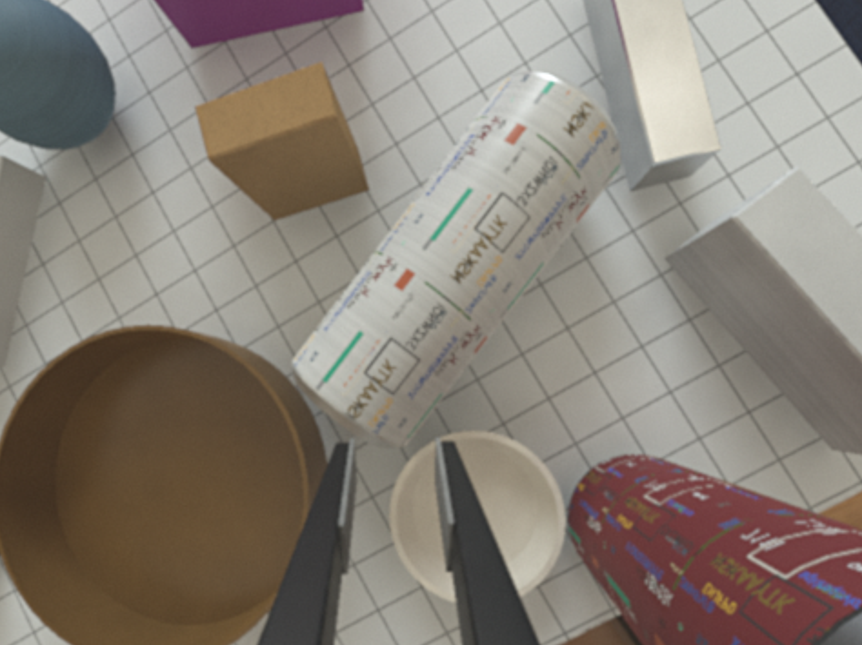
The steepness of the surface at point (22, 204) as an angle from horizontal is 90°.
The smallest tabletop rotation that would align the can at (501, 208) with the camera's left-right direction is 52°.
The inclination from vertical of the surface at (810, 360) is 0°.
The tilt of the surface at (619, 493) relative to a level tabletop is 90°.
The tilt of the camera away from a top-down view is 8°.
